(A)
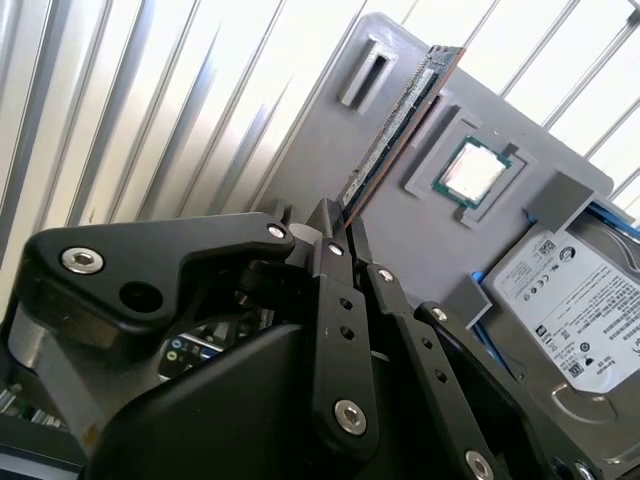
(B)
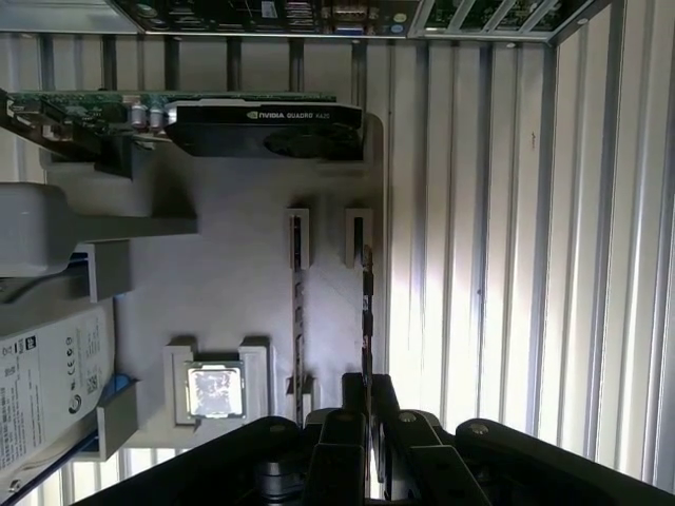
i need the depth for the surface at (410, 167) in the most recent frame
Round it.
26 cm
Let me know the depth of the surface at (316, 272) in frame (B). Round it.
26 cm
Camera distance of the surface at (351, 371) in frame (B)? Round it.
27 cm
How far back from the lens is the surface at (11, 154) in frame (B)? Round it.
26 cm
